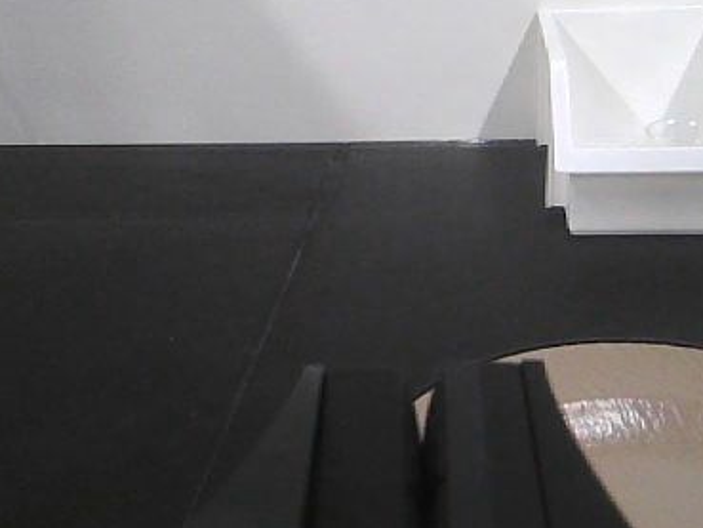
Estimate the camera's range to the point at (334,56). 31.9 inches
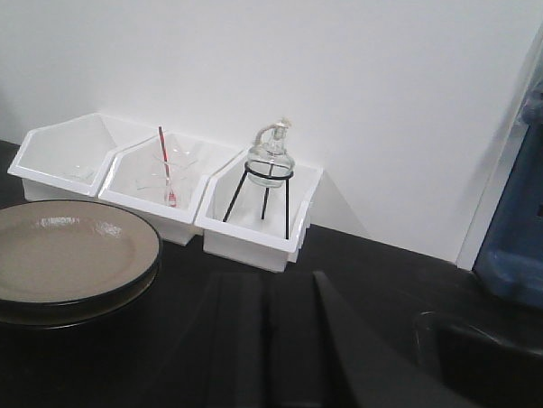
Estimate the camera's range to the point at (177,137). 34.1 inches
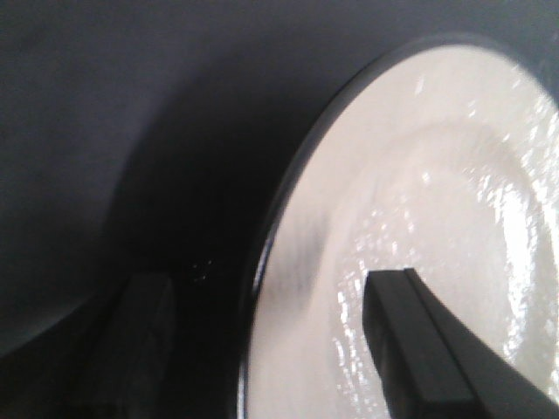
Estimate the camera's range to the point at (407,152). 6.5 inches
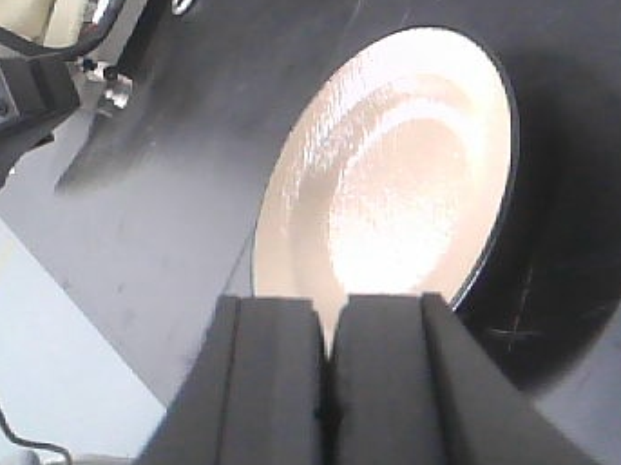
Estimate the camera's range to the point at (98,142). 39.2 inches
